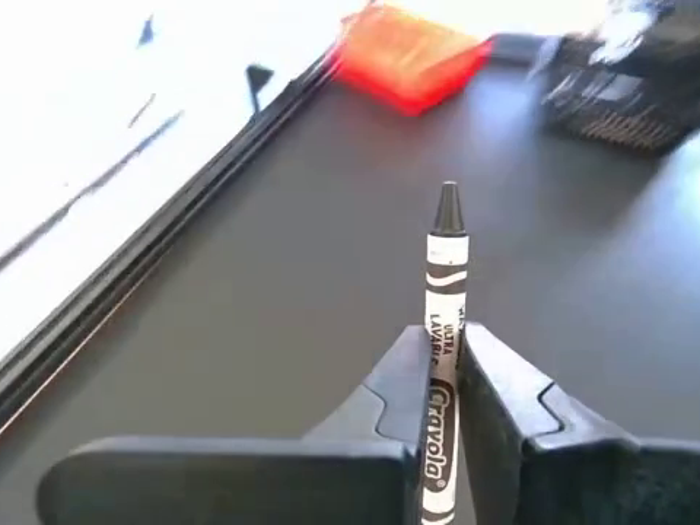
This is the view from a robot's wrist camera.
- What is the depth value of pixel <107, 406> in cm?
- 28.7 centimetres
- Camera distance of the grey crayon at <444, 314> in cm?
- 9.4 centimetres
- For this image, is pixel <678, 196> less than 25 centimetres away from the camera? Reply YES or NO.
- NO
